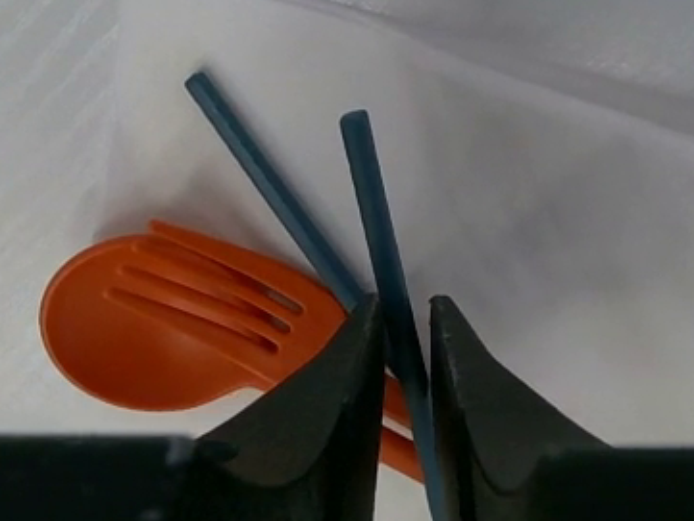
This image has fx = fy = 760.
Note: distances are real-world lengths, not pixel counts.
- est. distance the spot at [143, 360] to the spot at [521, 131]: 3.5 inches
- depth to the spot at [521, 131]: 5.4 inches
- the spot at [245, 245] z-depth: 6.1 inches
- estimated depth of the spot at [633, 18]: 4.9 inches
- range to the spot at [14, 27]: 5.7 inches
